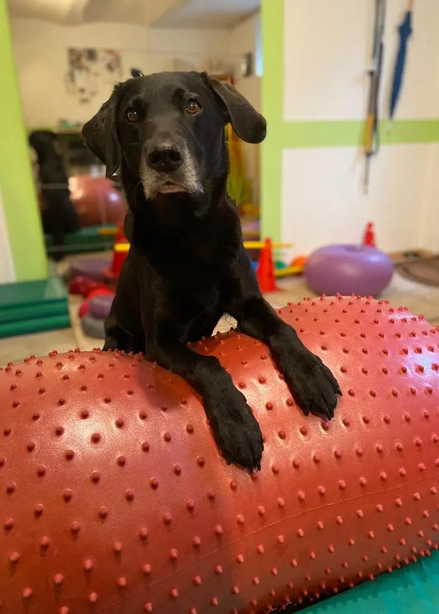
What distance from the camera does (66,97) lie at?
3.26 meters

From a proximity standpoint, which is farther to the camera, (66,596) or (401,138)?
(401,138)

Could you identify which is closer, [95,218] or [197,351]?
[197,351]

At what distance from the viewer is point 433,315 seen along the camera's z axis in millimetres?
2807

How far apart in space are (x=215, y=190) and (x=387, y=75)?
3280 millimetres

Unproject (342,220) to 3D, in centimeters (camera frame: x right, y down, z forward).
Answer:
(101, -71, 395)

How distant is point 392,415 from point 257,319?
353 mm

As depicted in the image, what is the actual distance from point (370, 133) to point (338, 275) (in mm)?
1415

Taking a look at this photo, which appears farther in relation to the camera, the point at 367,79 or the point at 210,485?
the point at 367,79

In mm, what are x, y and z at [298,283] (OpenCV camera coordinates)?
(583, -174, 3572)

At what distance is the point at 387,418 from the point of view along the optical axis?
3.09 feet

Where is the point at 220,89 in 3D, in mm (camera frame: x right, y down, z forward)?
(2, -503, 1112)

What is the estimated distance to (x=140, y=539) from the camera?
0.76 metres

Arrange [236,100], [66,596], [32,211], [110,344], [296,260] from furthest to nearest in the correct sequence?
1. [296,260]
2. [32,211]
3. [110,344]
4. [236,100]
5. [66,596]

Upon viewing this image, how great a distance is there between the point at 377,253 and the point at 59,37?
8.22 feet

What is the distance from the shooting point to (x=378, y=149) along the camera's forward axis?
3857mm

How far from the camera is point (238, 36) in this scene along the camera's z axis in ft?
11.1

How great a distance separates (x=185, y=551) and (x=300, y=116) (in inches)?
133

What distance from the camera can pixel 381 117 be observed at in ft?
12.5

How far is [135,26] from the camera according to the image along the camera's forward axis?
3262 millimetres

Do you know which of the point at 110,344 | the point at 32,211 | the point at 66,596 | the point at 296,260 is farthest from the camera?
the point at 296,260

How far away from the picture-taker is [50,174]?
11.5 feet

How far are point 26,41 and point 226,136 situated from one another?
260 cm
